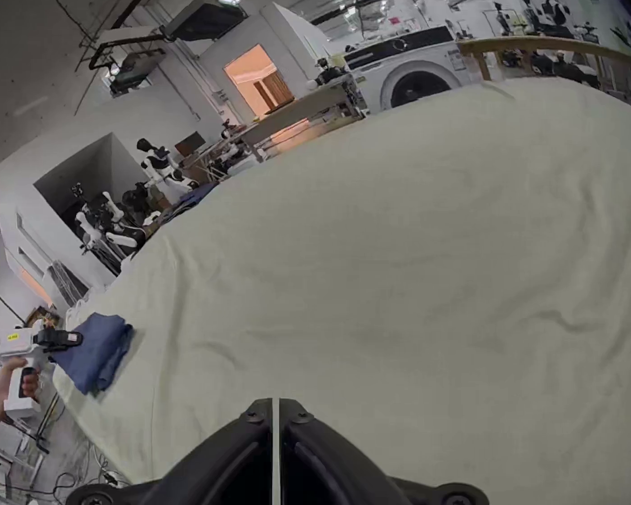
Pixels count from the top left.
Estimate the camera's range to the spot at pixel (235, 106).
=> 5572 mm.
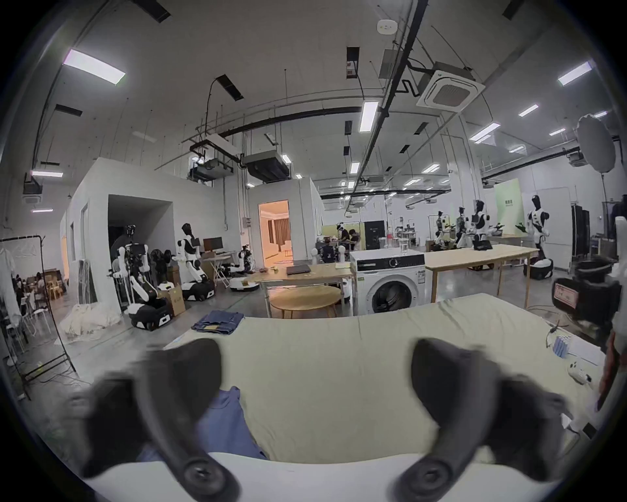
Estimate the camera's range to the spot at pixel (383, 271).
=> 1365 mm.
